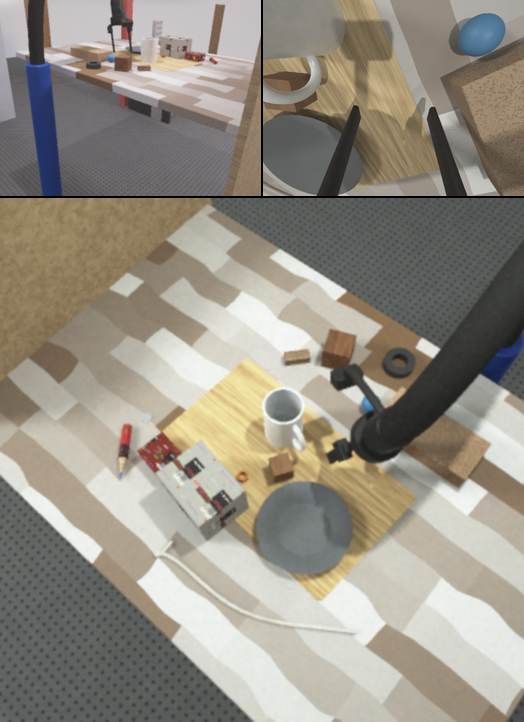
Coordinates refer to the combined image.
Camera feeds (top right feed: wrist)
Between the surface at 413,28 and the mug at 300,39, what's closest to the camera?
the mug at 300,39
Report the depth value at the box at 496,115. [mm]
~118 millimetres
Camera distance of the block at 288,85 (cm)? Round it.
~13 centimetres
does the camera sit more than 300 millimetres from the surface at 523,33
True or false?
false
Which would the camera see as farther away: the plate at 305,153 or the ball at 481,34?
the plate
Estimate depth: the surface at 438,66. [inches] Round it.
~6 inches
